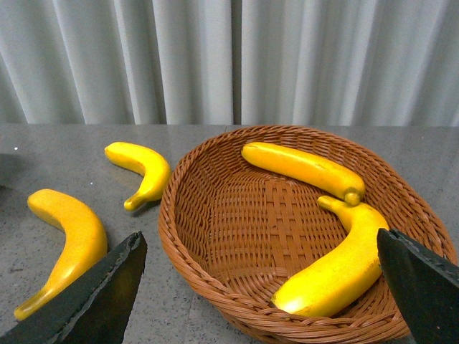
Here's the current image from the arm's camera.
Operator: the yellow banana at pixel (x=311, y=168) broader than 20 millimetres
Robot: Yes.
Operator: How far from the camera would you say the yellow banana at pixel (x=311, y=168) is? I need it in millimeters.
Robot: Approx. 375 millimetres.
